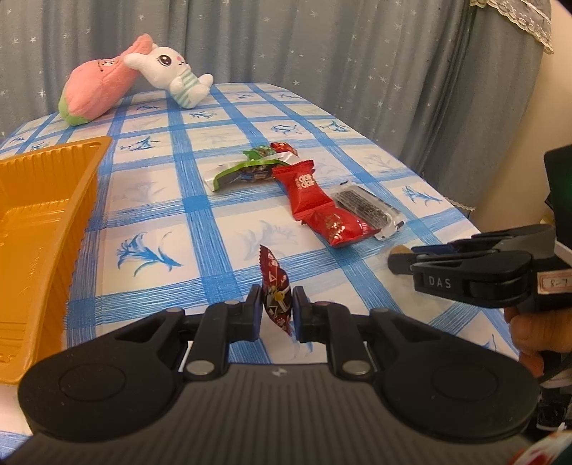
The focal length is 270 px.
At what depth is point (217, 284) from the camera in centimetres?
20.5

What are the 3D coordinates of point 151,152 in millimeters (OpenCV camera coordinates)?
(-186, -108, 349)

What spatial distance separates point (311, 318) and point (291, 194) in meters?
0.202

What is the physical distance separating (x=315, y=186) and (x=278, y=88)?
1.821 feet

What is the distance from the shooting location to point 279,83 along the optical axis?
831mm

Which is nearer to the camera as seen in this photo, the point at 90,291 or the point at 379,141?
the point at 90,291

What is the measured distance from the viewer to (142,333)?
77 mm

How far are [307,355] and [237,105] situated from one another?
0.522 m

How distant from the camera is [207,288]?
20.1 centimetres

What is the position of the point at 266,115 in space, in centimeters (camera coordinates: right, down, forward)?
(-2.5, -21.9, 49.8)

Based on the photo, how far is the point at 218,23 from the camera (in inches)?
22.35

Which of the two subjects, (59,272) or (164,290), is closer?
(59,272)

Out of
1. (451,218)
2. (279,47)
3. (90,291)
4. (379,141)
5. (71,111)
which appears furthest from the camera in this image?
(379,141)

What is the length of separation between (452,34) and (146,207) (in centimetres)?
142.6

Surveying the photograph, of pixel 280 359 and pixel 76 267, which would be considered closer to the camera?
pixel 280 359

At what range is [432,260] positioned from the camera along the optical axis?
0.164 metres

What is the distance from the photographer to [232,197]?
0.958 ft

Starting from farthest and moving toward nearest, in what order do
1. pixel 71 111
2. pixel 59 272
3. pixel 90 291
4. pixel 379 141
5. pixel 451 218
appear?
pixel 379 141 → pixel 71 111 → pixel 451 218 → pixel 90 291 → pixel 59 272

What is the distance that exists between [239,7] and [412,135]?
3.424 feet

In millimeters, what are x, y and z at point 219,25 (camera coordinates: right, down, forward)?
(-163, -556, 572)

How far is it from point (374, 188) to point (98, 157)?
335 mm

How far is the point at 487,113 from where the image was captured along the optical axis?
32.11 inches

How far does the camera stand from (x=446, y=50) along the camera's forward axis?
2.874ft
